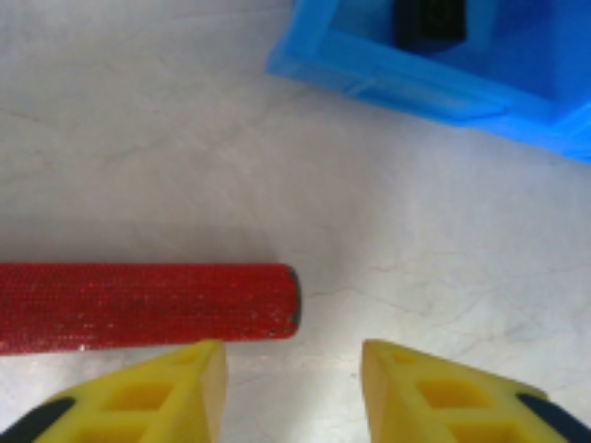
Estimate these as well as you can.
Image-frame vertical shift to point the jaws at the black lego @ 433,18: Up.
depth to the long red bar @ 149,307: 16 centimeters.
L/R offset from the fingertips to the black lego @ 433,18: Right 7 centimeters.
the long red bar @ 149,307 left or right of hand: Left.
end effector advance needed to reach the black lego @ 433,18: 15 centimeters.
